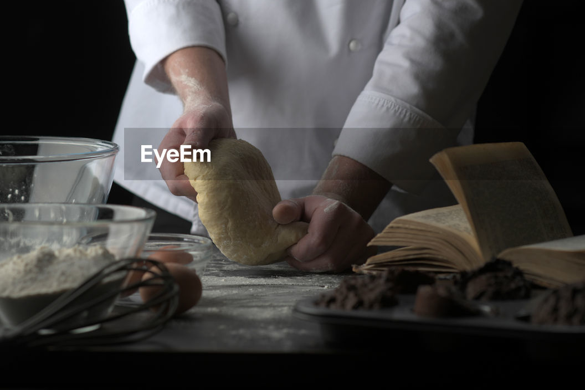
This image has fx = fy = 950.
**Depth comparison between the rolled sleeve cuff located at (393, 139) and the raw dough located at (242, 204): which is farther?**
The rolled sleeve cuff, it's more distant.

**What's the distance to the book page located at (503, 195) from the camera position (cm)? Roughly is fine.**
Roughly 88 cm.

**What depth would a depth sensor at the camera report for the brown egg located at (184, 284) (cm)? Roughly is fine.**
It's about 79 cm away.

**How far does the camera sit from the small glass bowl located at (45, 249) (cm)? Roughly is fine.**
76 cm.

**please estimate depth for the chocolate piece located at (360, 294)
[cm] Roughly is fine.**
Maybe 73 cm.

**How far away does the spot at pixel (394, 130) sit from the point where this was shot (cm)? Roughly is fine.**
About 120 cm.

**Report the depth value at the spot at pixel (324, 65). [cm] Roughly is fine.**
130 cm or so.

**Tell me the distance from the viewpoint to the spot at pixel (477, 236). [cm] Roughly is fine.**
Somewhere near 84 cm.

